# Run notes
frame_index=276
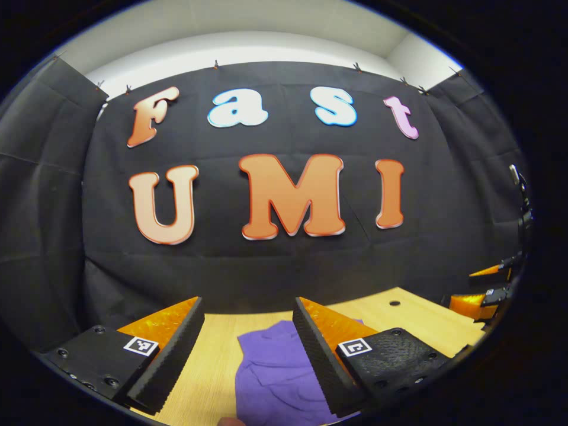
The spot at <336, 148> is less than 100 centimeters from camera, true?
yep
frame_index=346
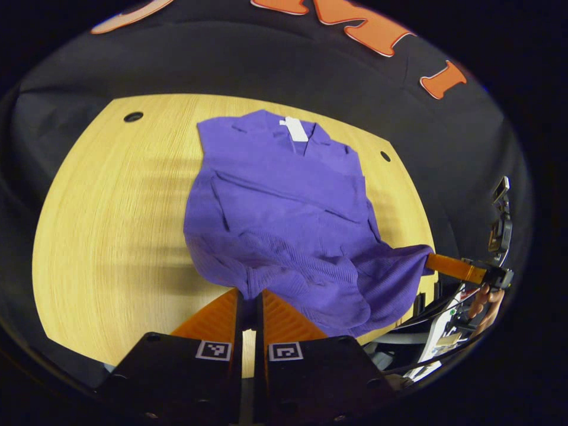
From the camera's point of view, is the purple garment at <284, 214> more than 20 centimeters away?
yep
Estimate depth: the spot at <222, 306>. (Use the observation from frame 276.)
Maybe 74.2 centimeters.
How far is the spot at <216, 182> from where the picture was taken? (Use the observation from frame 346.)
That's 33.8 centimeters.
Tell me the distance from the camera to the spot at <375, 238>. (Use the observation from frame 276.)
About 79.2 centimeters from the camera.
